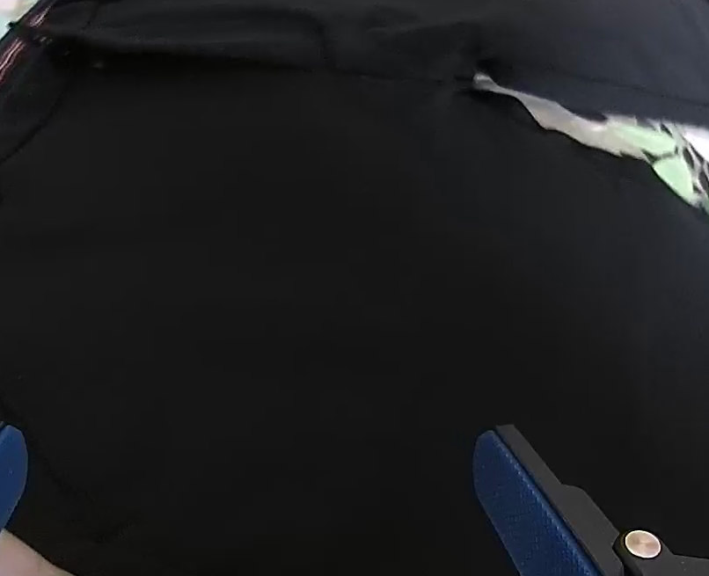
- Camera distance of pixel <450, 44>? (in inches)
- 9.8 inches
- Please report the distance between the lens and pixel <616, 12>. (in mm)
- 274 millimetres
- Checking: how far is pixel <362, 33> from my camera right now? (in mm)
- 242 millimetres
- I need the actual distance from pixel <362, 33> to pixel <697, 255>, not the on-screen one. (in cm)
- 18.8 centimetres
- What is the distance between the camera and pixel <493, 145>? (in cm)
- 22.7 centimetres
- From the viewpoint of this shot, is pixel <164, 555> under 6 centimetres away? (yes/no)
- no
